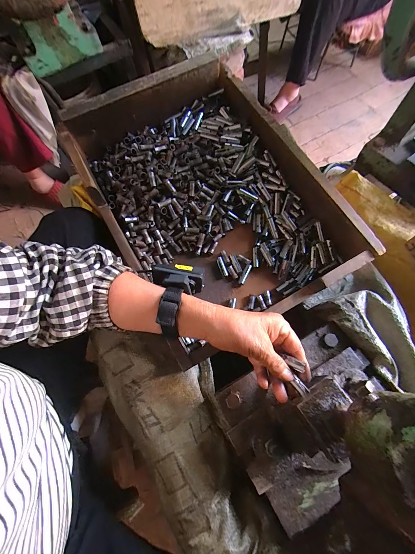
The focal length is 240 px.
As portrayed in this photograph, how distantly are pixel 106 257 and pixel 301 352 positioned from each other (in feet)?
0.880

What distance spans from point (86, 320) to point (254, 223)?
314 millimetres

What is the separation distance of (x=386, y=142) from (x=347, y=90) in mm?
1018

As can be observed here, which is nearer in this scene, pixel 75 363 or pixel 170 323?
pixel 170 323

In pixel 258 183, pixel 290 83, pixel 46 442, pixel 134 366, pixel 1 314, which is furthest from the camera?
pixel 290 83

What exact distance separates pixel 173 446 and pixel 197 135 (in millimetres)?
515

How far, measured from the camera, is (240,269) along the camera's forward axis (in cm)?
42.1

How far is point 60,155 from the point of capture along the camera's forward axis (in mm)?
872

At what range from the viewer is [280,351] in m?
0.309

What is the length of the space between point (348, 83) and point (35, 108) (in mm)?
1419

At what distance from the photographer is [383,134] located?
501 mm

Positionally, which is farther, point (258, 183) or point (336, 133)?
point (336, 133)

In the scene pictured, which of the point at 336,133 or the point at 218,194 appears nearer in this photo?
the point at 218,194

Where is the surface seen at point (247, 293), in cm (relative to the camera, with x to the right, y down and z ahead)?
(6.9, 2.9, 41.8)

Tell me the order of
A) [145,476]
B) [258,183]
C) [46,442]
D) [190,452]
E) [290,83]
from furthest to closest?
[290,83], [145,476], [258,183], [190,452], [46,442]

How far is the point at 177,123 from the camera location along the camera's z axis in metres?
0.462

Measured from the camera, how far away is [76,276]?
28.1 cm

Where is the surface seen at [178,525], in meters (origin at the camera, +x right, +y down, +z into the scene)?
(-0.038, 0.329, 0.323)

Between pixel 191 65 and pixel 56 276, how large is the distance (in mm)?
431

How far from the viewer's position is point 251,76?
1.108 meters

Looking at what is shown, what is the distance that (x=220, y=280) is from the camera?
42.7 cm

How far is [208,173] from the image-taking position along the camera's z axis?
44.2 cm

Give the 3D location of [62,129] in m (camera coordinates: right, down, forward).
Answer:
(-0.246, -0.250, 0.414)
